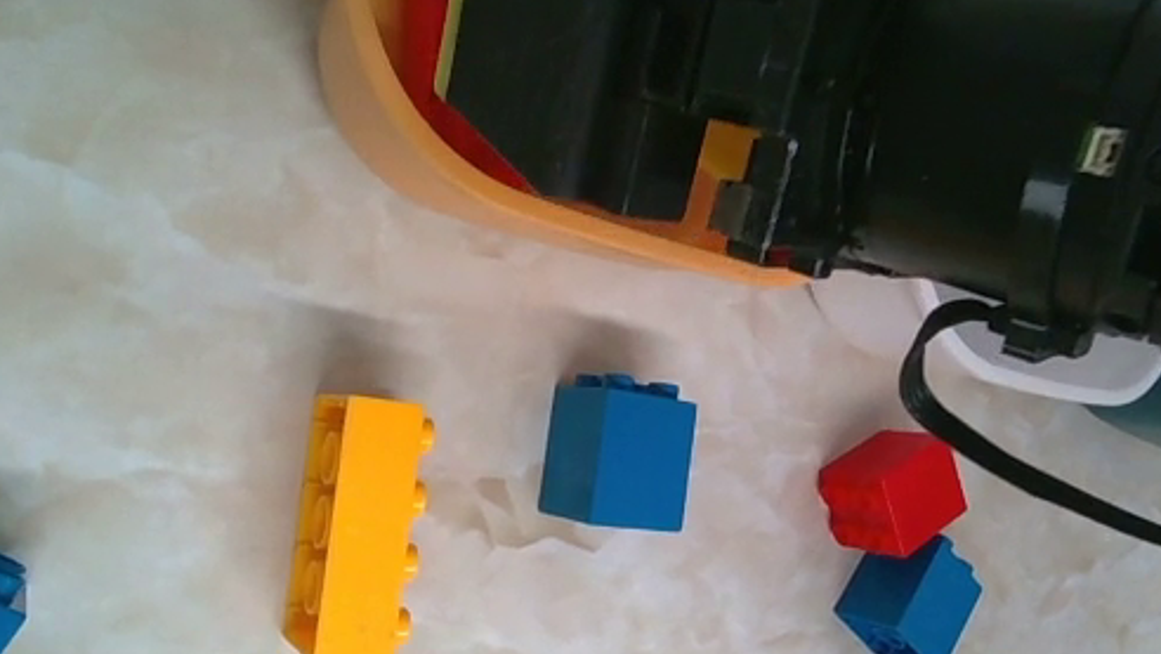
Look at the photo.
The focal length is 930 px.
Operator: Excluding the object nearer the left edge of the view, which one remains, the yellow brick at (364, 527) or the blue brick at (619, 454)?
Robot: the blue brick
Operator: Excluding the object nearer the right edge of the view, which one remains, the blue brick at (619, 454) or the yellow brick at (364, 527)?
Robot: the yellow brick
